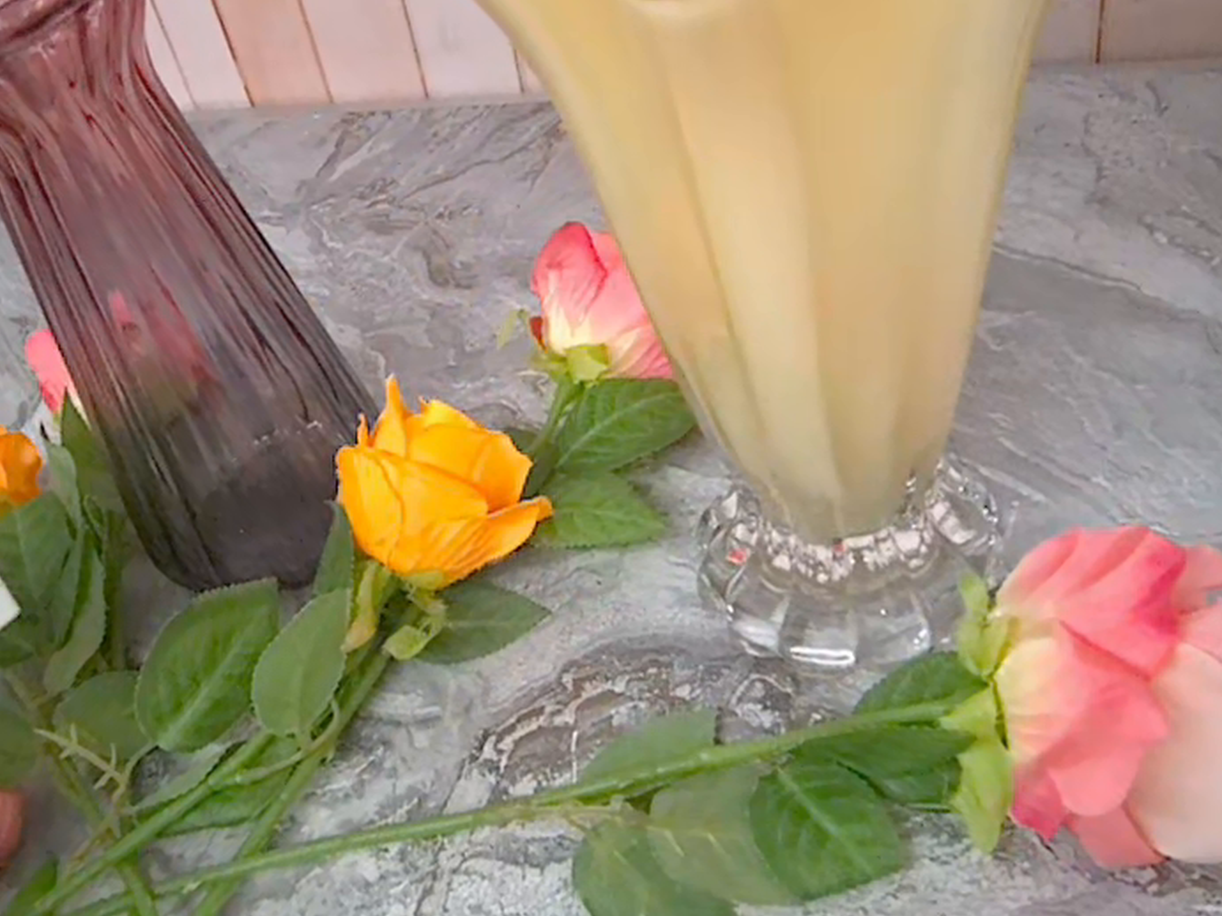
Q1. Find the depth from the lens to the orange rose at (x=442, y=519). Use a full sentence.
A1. The distance between the lens and the orange rose at (x=442, y=519) is 38.9 cm.

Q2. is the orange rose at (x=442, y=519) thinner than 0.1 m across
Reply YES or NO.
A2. YES

